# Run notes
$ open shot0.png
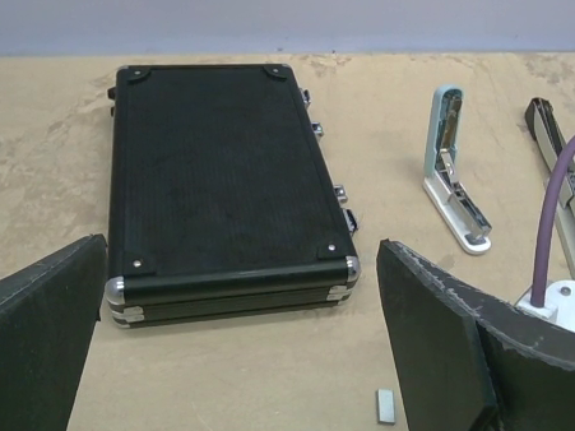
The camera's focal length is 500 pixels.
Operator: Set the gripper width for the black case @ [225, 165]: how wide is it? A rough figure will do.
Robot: Around 204 millimeters across.
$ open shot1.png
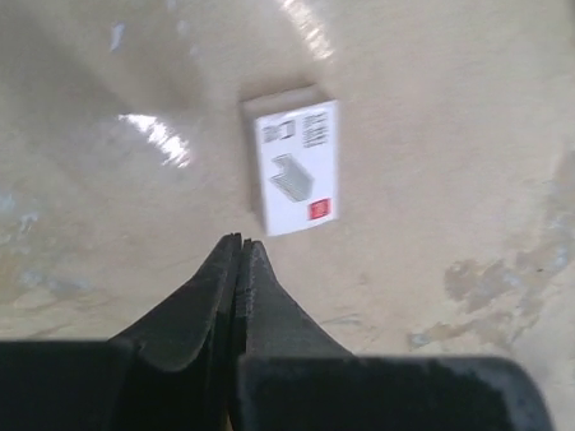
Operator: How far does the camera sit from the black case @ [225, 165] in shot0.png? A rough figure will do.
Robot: Looks like 470 millimeters.
